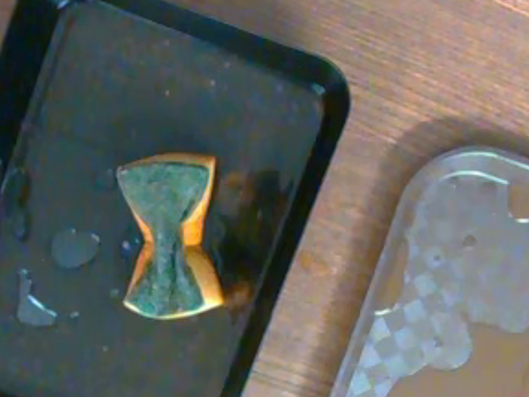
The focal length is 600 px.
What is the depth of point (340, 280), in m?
0.37
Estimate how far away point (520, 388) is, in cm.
36.9
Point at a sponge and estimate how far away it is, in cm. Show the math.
Location: (166, 182)
Endpoints: (164, 156), (173, 317)
Size in the image = sqrt((173 - 164)**2 + (317 - 156)**2) = 161 px
Physical size ~ 9.2 cm
Depth = focal length * physical size / size in the image = 600 * 9.2 / 161 = 34.3 cm
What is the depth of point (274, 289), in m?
0.35
